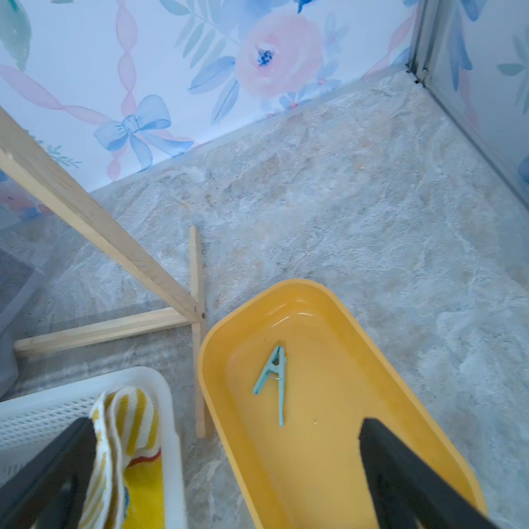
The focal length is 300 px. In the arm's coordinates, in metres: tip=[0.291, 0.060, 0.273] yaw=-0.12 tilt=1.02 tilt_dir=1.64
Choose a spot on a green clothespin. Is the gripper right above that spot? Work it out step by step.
Green clothespin: pixel (274, 368)
Going straight down, the gripper lands at: (306, 445)
Gap right in the picture ≈ -0.027 m
Gap up in the picture ≈ 0.073 m
Picture right, in the arm's axes = (cos(yaw), sin(yaw)) = (cos(-0.12), sin(-0.12)) = (0.993, -0.120)
Picture up, in the arm's axes = (-sin(yaw), cos(yaw)) = (0.120, 0.993)
Move = gap right · picture right + gap up · picture up = -0.027 · (0.993, -0.120) + 0.073 · (0.120, 0.993) = (-0.018, 0.076) m
Goal = tip + move = (0.291, 0.060) + (-0.018, 0.076) = (0.273, 0.136) m
Length of the move = √((-0.018)² + 0.076²) = 0.078 m
Lined up (within 0.02 m)? 0.078 ≥ 0.02, so no
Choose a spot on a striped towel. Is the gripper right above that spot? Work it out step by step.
Striped towel: pixel (124, 412)
Going straight down, the gripper lands at: (306, 445)
Gap right in the picture ≈ -0.145 m
Gap up in the picture ≈ 0.023 m
Picture right, in the arm's axes = (cos(yaw), sin(yaw)) = (cos(-0.12), sin(-0.12)) = (0.993, -0.120)
Picture up, in the arm's axes = (-sin(yaw), cos(yaw)) = (0.120, 0.993)
Move = gap right · picture right + gap up · picture up = -0.145 · (0.993, -0.120) + 0.023 · (0.120, 0.993) = (-0.141, 0.040) m
Goal = tip + move = (0.291, 0.060) + (-0.141, 0.040) = (0.150, 0.100) m
Length of the move = √((-0.141)² + 0.040²) = 0.147 m
Lined up (within 0.02 m)? 0.147 ≥ 0.02, so no
